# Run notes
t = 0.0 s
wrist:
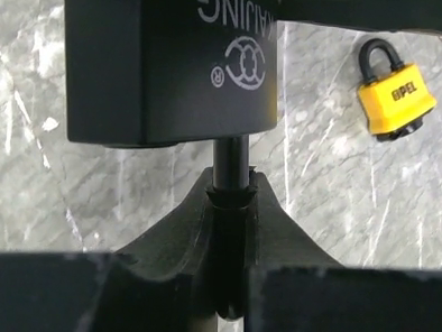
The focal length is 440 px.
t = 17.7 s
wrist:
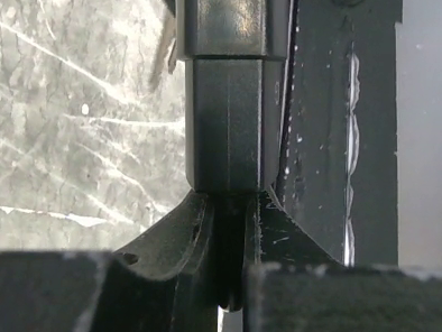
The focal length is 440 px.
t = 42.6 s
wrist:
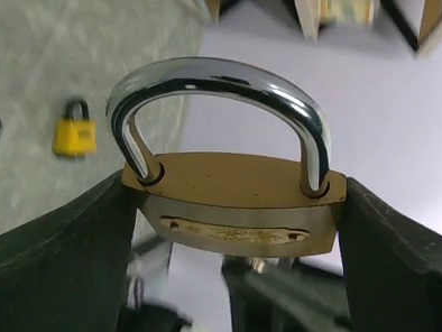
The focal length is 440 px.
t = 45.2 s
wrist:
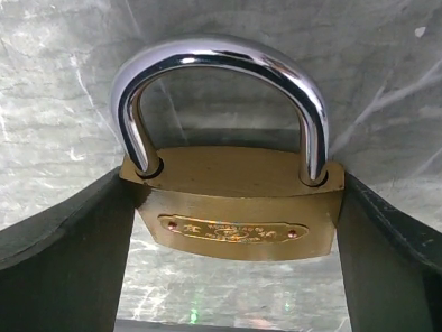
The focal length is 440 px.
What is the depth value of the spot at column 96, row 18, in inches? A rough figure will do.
4 in
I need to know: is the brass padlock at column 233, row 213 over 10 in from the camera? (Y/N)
N
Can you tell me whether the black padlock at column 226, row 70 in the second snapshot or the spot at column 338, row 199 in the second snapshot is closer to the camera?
the black padlock at column 226, row 70 in the second snapshot
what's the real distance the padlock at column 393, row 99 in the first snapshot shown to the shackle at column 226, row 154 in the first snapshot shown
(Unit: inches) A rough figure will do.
9 in
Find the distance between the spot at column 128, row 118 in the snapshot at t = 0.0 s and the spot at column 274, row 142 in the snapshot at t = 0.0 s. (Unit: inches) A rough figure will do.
8 in
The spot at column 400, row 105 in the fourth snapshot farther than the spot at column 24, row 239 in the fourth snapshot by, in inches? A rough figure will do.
1 in
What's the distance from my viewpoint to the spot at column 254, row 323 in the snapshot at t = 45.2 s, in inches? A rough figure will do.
11 in
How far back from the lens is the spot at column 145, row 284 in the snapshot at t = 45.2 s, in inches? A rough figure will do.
10 in
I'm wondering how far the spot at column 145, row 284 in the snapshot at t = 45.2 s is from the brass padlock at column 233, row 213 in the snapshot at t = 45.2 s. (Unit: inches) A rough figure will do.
5 in
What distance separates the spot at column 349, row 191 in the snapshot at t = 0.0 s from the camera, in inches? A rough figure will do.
12 in
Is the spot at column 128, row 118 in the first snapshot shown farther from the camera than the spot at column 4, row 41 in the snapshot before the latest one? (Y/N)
N
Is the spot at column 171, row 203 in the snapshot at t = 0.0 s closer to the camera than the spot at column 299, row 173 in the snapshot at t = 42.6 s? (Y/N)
N
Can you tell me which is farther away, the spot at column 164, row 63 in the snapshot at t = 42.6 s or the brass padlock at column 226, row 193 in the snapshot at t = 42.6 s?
the brass padlock at column 226, row 193 in the snapshot at t = 42.6 s
